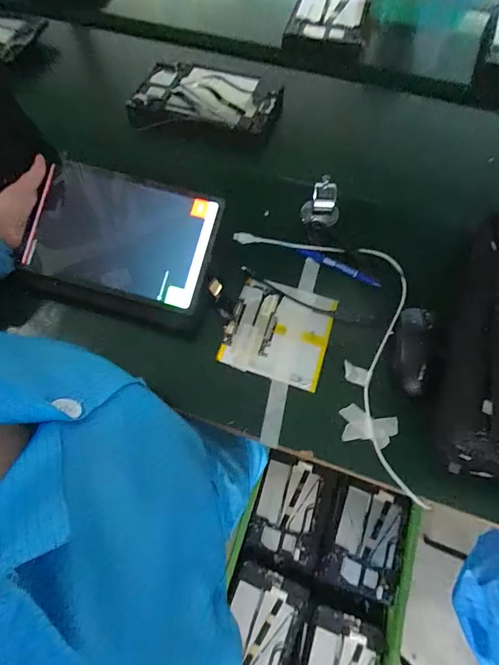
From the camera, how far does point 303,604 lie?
764 millimetres

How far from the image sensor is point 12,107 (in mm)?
483

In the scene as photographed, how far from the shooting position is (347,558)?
784mm

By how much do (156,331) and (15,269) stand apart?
0.201 m

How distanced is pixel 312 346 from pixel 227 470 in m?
0.238

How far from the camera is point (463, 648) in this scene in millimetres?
854

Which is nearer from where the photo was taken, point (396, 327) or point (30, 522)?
point (30, 522)

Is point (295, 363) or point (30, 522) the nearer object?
point (30, 522)

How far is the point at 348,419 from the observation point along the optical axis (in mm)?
398

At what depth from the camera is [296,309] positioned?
1.477 ft

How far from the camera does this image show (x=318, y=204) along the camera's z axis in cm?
48.1

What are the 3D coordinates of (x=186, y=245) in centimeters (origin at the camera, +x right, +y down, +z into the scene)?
(-7.8, -10.8, 42.9)

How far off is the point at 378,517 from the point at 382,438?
556 millimetres

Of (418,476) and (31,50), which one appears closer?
(418,476)

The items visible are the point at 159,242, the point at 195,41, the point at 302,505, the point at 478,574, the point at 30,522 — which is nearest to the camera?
the point at 30,522

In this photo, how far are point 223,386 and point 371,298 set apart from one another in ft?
0.733

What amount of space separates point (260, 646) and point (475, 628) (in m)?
0.413

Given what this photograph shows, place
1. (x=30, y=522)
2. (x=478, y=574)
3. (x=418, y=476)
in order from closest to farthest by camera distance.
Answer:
(x=30, y=522)
(x=418, y=476)
(x=478, y=574)

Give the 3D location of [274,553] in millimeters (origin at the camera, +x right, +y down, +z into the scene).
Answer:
(57, 515, 803)

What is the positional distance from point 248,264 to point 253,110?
1.016 feet

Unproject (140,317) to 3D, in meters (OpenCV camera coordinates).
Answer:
(-0.138, -0.019, 0.439)

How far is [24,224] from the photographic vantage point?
455 mm

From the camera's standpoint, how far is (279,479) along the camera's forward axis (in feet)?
2.855
